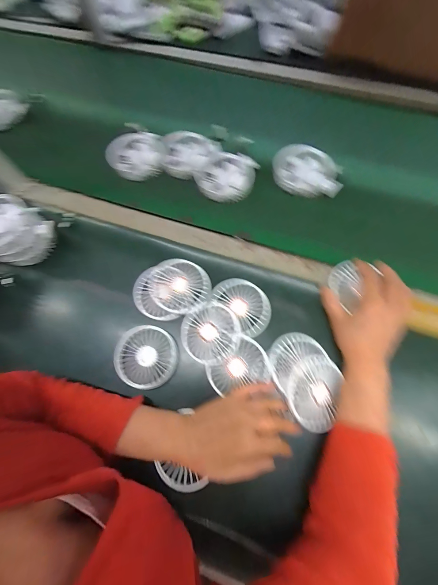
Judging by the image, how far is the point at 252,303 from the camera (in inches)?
15.40

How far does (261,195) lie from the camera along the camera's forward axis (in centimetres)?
45.9

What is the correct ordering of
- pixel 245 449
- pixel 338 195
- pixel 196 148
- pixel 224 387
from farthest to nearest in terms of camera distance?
pixel 196 148, pixel 338 195, pixel 224 387, pixel 245 449

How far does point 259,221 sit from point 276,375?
27.1 cm

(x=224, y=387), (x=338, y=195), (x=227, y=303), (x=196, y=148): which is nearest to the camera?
(x=224, y=387)

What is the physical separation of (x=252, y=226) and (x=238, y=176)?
96mm

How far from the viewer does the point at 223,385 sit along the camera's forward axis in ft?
1.164

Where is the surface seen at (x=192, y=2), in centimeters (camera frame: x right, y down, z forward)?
(-6.4, -70.8, 62.3)

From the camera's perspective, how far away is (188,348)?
0.379 m

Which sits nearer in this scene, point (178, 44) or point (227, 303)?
point (227, 303)

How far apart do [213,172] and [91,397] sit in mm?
422

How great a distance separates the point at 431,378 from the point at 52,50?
45.37 inches

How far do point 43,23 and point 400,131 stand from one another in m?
0.933

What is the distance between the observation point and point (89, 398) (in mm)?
325

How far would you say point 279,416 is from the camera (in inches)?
12.85

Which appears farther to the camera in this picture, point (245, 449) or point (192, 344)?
point (192, 344)

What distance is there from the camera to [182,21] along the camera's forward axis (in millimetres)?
627

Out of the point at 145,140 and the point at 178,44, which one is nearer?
the point at 145,140

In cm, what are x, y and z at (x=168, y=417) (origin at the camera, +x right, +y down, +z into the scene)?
(-6.6, 16.2, 32.5)

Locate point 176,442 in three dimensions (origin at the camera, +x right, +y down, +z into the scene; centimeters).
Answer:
(-5.1, 18.0, 29.9)

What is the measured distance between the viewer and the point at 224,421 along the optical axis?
0.308 m

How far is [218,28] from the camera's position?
0.615m

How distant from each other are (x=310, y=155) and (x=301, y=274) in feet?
0.731
